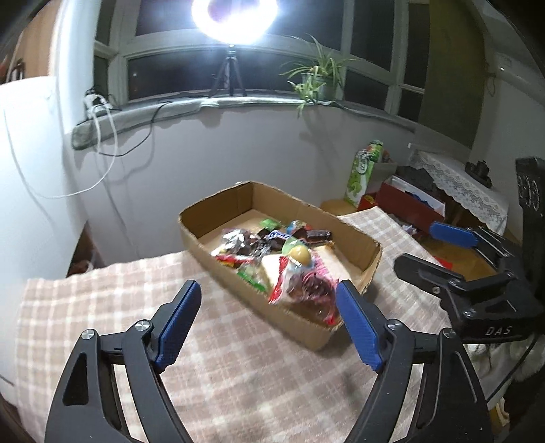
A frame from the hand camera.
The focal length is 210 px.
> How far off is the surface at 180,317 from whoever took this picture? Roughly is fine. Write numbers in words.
Eight centimetres.
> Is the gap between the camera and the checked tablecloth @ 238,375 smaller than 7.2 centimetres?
No.
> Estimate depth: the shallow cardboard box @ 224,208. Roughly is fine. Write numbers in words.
Thirty-five centimetres.
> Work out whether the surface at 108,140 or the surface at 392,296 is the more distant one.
The surface at 108,140.
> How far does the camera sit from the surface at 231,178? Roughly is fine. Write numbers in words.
Sixty-eight centimetres.
